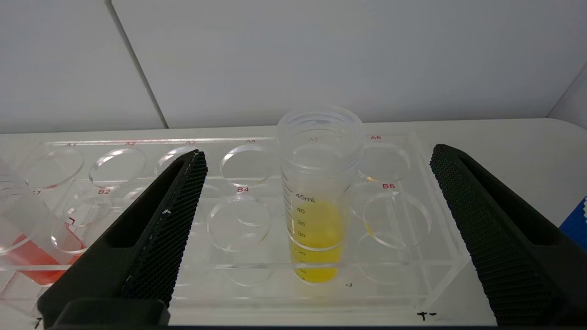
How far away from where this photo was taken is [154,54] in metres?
0.253

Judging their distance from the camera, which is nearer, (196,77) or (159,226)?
(159,226)

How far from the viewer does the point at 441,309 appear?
0.174 meters

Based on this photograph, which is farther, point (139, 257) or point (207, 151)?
point (207, 151)

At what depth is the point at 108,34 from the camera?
241 millimetres

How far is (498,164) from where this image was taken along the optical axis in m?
0.251

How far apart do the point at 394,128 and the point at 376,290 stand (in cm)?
16.2

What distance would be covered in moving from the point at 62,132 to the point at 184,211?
0.289 meters

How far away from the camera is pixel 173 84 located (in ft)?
0.896

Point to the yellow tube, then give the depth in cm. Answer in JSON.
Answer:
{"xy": [316, 220], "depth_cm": 11.5}

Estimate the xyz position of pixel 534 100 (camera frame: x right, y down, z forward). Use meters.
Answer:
(0.234, -0.067, 0.290)

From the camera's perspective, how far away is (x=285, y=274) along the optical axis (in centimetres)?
18.5

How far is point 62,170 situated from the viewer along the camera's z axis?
26.4 cm

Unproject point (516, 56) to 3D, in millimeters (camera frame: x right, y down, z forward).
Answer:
(192, -98, 257)

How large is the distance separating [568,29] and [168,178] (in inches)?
12.71

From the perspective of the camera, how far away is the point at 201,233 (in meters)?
0.202

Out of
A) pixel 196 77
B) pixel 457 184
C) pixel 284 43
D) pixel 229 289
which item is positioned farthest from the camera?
pixel 196 77

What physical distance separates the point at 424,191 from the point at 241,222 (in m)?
0.142
